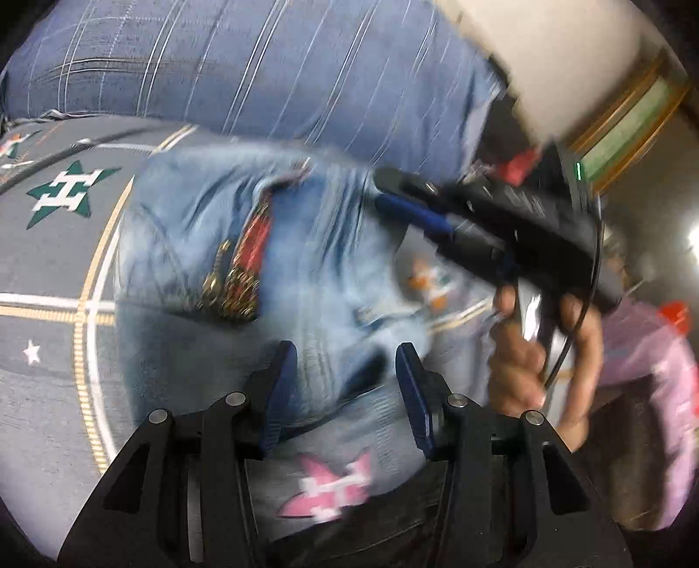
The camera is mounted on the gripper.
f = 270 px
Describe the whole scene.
A folded piece of blue denim with a red and gold strip on it lies on a grey-blue patterned sheet decorated with stars and lines. A blue cushion-like item with white lines is behind it, and two black gripper fingers reach in from the bottom. On the right, a hand holds another black gripper-like device, with a blurry cluttered background beyond.
Okay, pixel 172,133 versus pixel 446,271: which one's closer to the camera? Reply in plain English.
Pixel 172,133 is the nearer one.
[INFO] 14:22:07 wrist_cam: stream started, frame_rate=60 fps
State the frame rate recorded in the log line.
60 fps
How far off is the plaid pillow at 262,70 from pixel 386,88? A rough figure will do. Reply in plain English.
They're about 24cm apart.
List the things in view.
In view are folded blue denim, a patterned sheet with stars, a blue item with white lines, black gripper fingers, a hand holding a black device, and some pink fabric.
